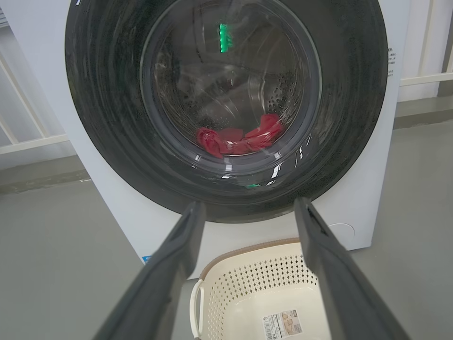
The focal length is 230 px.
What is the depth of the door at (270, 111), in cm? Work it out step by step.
True size ≈ 43.4 cm
Edges: (77, 111), (379, 111)
Size in pixels = 379 − 77 = 302 px
Depth = focal length × true size / size in pixels = 230 × 43.4 / 302 = 33.1 cm
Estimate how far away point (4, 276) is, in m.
0.681
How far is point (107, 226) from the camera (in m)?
0.816
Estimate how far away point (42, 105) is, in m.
0.935
